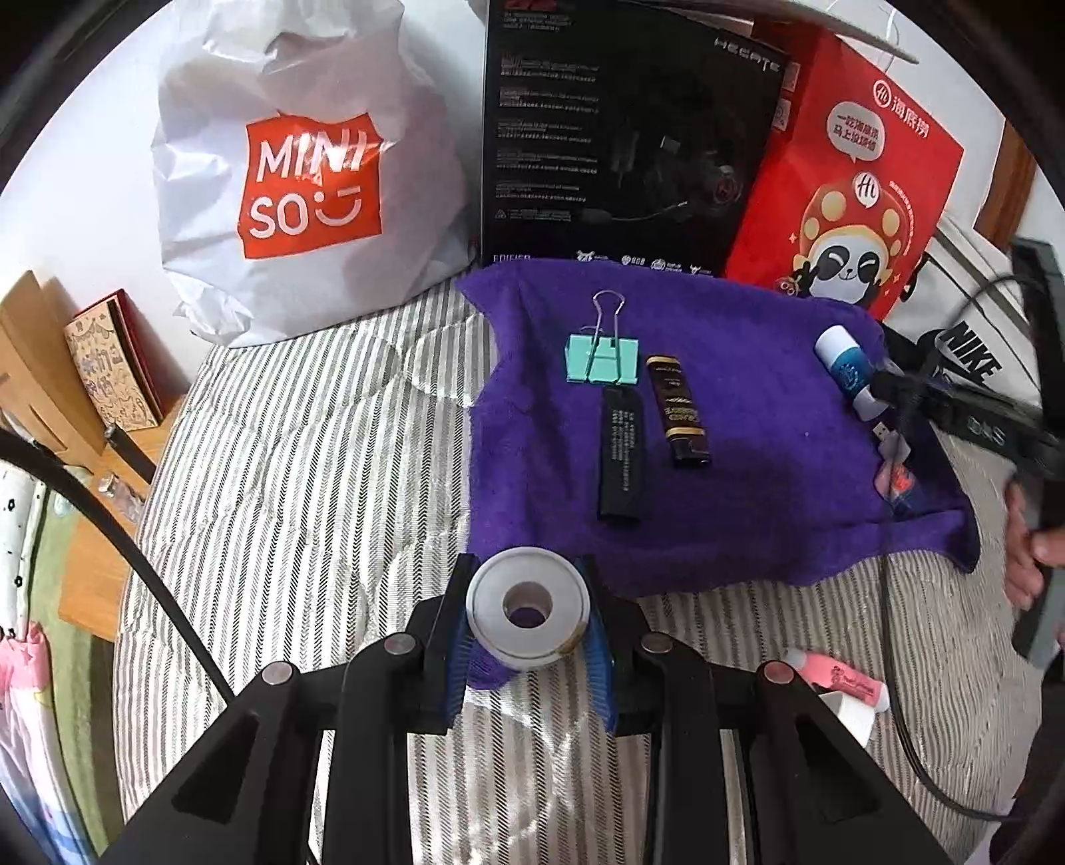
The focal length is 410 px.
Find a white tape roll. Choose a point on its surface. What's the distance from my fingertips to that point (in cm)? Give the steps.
Where the fingertips would meet: at (525, 568), depth ≈ 13.1 cm
White tape roll: at (523, 577), depth ≈ 9.7 cm
Forward = object depth - fingertip depth = 9.7 - 13.1 = -3.4 cm
Right of the fingertips ≈ 0.0 cm
Down from the fingertips ≈ -0.6 cm
Total distance = √(forward² + right² + down²) = √((-3.4)² + 0.0² + (-0.6)²) = 3.5 cm
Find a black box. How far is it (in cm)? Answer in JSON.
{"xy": [626, 118], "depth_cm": 19.4}
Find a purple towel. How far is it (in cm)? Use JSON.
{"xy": [785, 503], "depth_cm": 19.8}
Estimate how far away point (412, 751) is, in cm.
13.1
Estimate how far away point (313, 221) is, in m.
0.171
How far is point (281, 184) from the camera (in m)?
0.150
